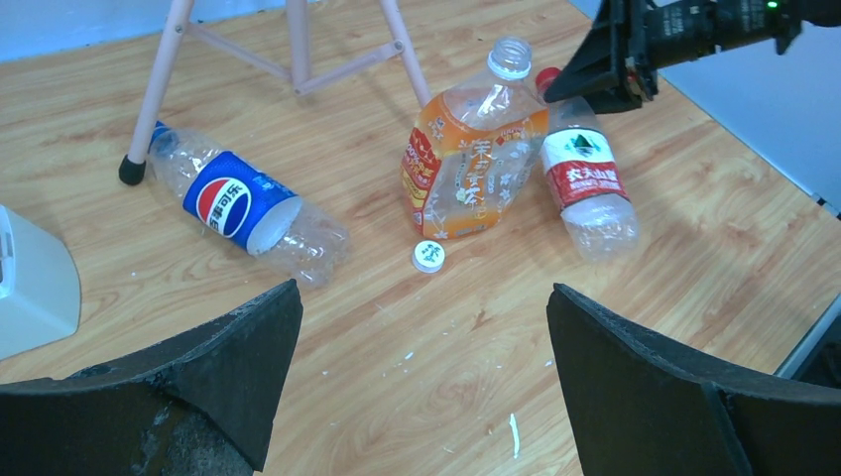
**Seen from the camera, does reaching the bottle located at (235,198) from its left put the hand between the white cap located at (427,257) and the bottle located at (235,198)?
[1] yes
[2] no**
2

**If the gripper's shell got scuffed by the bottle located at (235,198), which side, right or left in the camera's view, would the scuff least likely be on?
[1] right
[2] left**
1

